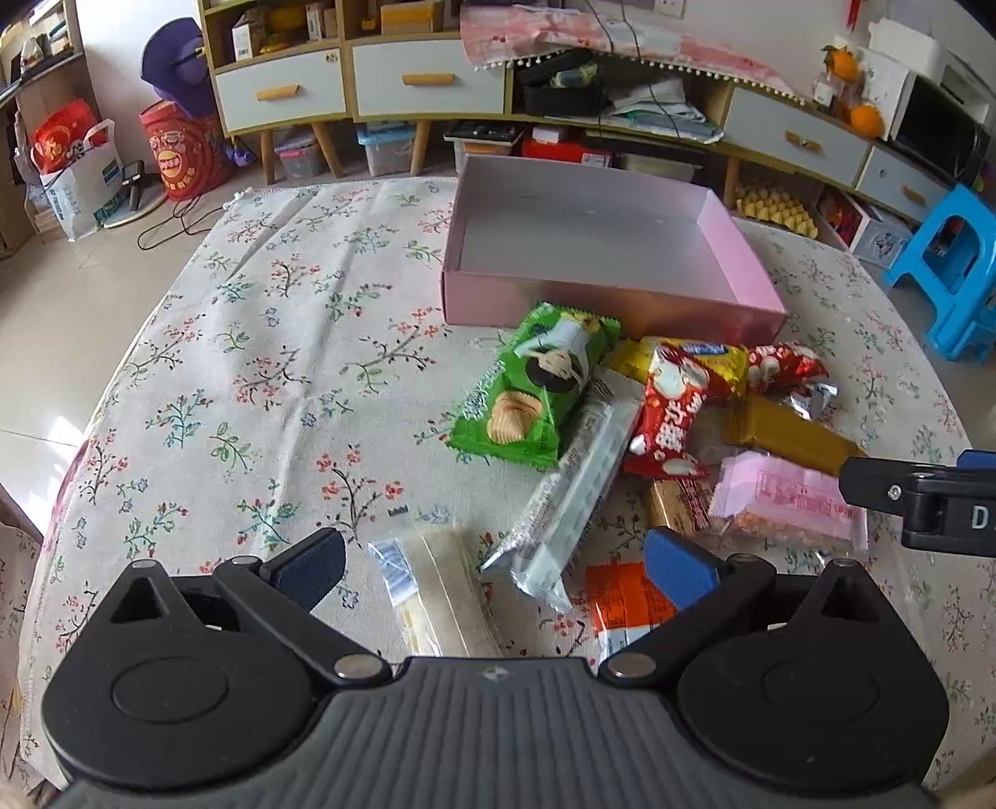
(1) Any idea how wide the green chips packet at (516, 408) is? Give it in centimetres. Digits only.
Solution: 4.8
(2) Okay, the long silver packet at (537, 549) versus the pink box: which one's closer to the camera?
Solution: long silver packet
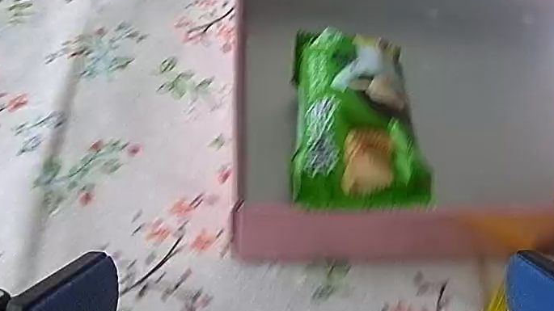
(3) Okay, the green chips packet versus the pink box: which one's closer to the camera?
Solution: green chips packet
